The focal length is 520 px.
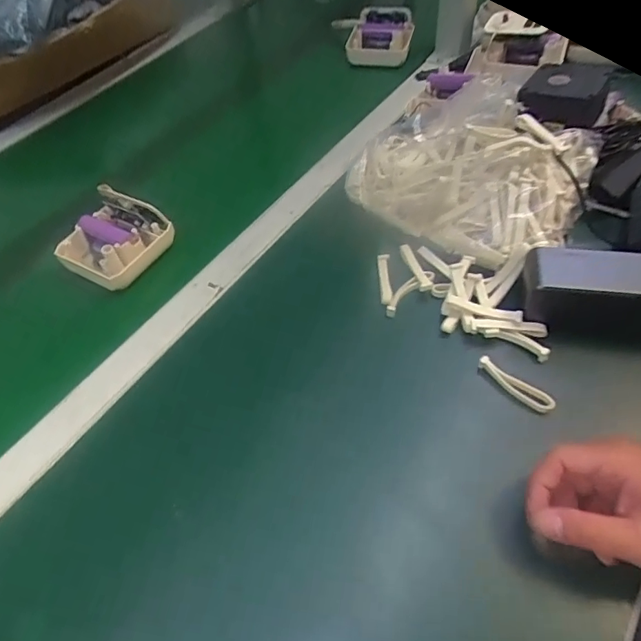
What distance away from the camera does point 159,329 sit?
48.9cm

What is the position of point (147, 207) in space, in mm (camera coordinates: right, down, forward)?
(-177, -115, 529)

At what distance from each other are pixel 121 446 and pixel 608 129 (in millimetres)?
619

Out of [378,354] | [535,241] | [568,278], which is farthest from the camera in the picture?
[378,354]

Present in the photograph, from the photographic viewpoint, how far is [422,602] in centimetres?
60.3

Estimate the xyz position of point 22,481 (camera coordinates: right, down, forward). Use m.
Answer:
(-0.233, 0.126, 0.404)

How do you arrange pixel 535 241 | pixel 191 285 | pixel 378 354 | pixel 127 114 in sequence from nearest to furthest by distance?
pixel 535 241
pixel 191 285
pixel 378 354
pixel 127 114

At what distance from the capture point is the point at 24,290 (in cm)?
59.9

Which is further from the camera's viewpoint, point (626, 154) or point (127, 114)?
point (127, 114)

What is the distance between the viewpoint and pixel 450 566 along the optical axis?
605 millimetres

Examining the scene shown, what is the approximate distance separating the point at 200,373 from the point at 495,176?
0.356m

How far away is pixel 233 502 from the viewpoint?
1.928ft

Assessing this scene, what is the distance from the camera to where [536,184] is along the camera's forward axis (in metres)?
0.484

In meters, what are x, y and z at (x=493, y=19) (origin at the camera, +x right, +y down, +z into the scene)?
(0.238, -0.414, 0.711)

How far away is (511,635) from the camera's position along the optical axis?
589 mm

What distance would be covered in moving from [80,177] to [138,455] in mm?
505

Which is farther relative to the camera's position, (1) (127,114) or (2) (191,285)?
(1) (127,114)

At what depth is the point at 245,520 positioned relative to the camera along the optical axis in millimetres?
593

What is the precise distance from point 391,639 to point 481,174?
525 millimetres

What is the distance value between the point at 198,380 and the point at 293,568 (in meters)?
0.255

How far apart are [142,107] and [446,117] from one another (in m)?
0.507

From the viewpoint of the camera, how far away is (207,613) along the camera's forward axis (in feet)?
1.893

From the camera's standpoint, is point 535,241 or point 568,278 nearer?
point 568,278
